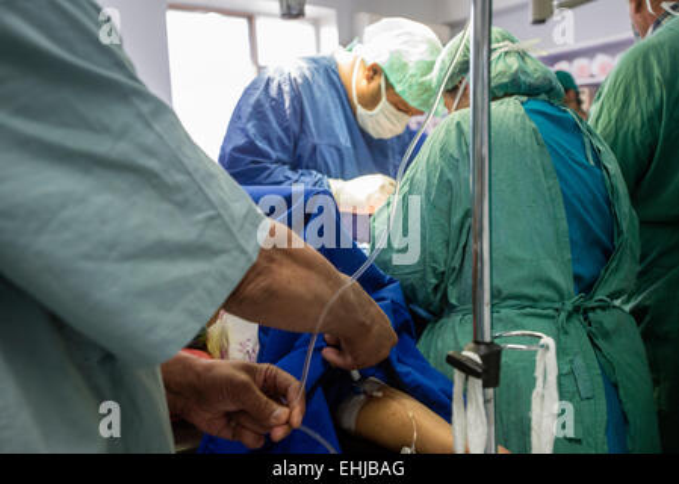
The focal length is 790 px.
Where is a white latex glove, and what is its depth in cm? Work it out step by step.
Position in the image: (362, 192)
Opposite edges: (334, 195), (395, 188)
Span in pixels = sqrt((395 - 334)**2 + (195 - 188)**2) = 61 px
Real span ~ 16.1 cm
Distance from the camera = focal length * real span / span in pixels = 790 * 16.1 / 61 = 208.5 cm
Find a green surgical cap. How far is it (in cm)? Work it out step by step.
Position in the image: (501, 68)
Opposite edges: (440, 55), (558, 82)
Span in pixels = sqrt((558 - 440)**2 + (82 - 55)**2) = 121 px
Real span ~ 23.1 cm
Distance from the camera = focal length * real span / span in pixels = 790 * 23.1 / 121 = 150.8 cm
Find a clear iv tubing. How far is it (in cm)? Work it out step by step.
Position in the image: (383, 235)
Opposite edges: (301, 428), (468, 23)
Span in pixels = sqrt((468 - 301)**2 + (428 - 23)**2) = 438 px
Real span ~ 63.2 cm
Distance from the camera = focal length * real span / span in pixels = 790 * 63.2 / 438 = 114.0 cm
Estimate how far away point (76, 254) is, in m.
0.923
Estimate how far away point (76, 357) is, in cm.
100.7
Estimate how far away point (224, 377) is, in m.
1.232
